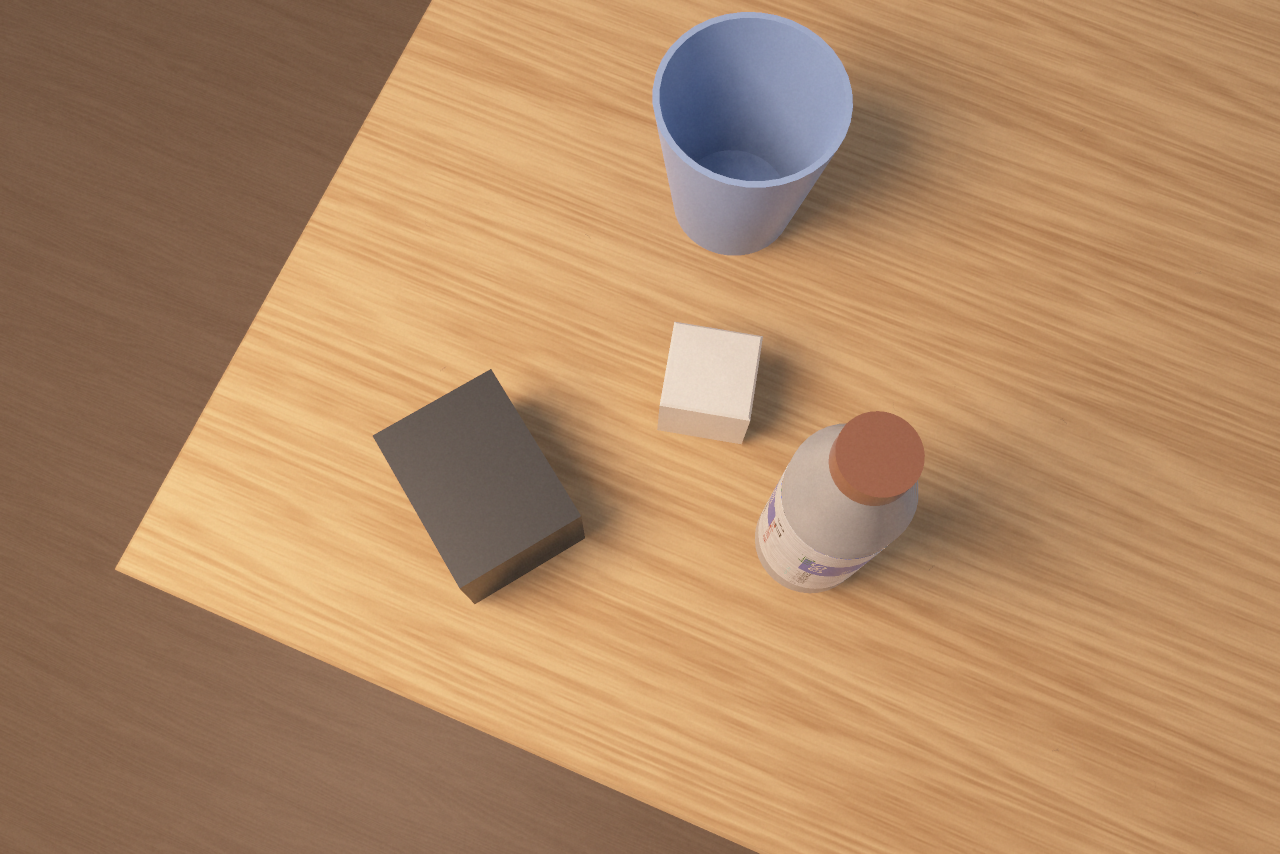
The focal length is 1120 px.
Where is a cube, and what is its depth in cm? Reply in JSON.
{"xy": [709, 383], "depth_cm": 50.1}
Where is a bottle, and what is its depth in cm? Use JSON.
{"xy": [840, 501], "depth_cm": 39.3}
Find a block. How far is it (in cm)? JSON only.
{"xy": [481, 486], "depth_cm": 47.7}
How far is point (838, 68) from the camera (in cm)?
48.7
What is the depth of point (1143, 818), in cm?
49.0
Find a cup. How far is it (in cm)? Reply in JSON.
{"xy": [747, 125], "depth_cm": 55.8}
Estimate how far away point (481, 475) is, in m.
0.478
